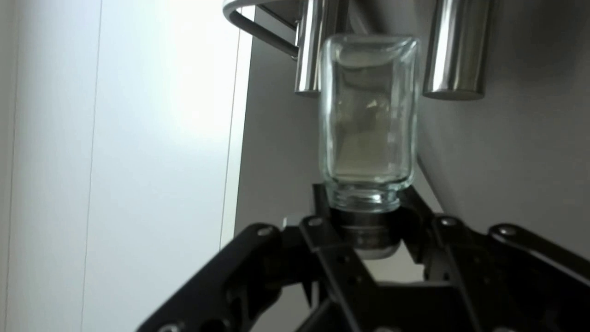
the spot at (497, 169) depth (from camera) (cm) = 24.9
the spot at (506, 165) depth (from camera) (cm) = 24.5
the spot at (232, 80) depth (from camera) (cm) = 38.9
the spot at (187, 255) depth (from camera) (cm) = 42.9
